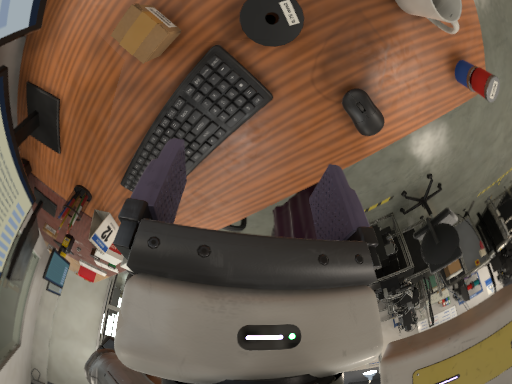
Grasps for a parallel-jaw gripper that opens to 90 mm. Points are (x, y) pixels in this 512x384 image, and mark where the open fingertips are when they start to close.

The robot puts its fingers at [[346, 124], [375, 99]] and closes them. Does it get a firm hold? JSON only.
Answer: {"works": true}

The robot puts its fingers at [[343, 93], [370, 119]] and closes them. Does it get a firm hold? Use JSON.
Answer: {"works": false, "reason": "finger_hits_object"}

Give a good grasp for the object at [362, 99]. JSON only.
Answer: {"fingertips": [[345, 122], [376, 99]]}

